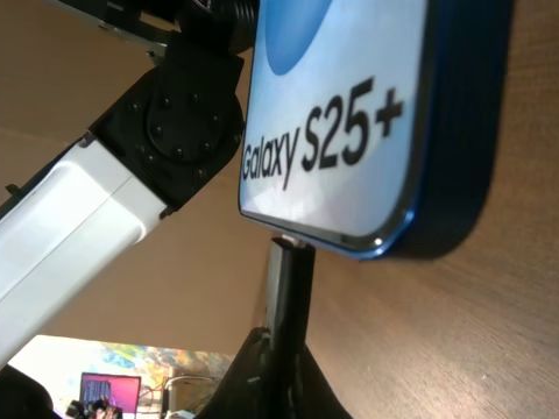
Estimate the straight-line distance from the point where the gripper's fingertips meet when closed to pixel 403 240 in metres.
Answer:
0.069

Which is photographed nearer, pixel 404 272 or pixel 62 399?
pixel 404 272

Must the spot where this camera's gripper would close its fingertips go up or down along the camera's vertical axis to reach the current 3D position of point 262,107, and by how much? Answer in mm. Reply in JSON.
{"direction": "up", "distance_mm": 58}

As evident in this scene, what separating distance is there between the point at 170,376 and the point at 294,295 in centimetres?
259.3

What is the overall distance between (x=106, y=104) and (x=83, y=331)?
1.539ft

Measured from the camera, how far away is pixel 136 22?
191 millimetres

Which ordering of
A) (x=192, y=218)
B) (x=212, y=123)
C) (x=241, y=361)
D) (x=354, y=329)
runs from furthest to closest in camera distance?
(x=192, y=218)
(x=354, y=329)
(x=212, y=123)
(x=241, y=361)

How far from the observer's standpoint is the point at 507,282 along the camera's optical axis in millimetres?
269

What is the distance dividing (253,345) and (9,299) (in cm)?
17.9

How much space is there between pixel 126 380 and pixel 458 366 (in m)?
2.398

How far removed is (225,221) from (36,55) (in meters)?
0.482

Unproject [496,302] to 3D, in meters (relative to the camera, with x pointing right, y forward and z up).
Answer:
(0.159, 0.274, -0.068)

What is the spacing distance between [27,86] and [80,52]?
0.119 metres

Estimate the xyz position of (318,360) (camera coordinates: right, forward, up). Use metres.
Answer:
(0.055, 0.528, -0.211)

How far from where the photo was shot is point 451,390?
29.8 cm

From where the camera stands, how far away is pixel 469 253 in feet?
1.003

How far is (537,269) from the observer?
0.249 meters

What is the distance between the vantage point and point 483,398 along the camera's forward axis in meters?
0.269

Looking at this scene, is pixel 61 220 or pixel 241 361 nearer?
pixel 241 361

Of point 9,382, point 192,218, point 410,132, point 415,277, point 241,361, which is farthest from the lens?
point 192,218

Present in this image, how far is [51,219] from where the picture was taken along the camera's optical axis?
0.195 metres

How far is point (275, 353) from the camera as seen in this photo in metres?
0.078

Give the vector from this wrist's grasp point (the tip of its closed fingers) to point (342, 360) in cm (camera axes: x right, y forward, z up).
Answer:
(7.8, 36.8, -15.0)

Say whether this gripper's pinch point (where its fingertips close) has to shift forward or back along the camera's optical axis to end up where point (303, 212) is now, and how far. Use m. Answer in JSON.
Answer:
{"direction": "back", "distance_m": 0.039}

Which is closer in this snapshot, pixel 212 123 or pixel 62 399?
pixel 212 123

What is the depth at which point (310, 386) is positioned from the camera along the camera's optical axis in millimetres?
64

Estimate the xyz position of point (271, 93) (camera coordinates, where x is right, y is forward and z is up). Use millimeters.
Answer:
(-2, 79, 24)
